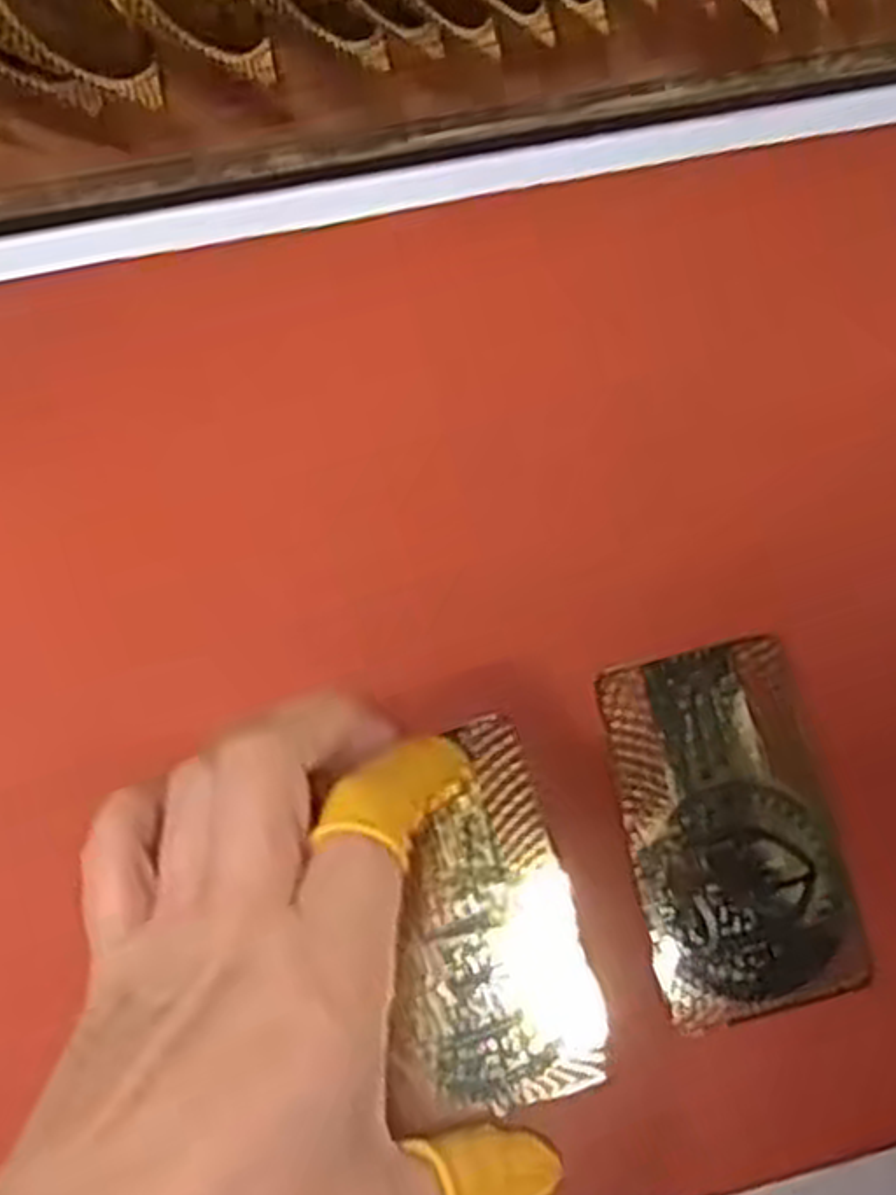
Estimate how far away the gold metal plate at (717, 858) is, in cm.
31.7
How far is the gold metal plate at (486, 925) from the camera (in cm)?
30.8
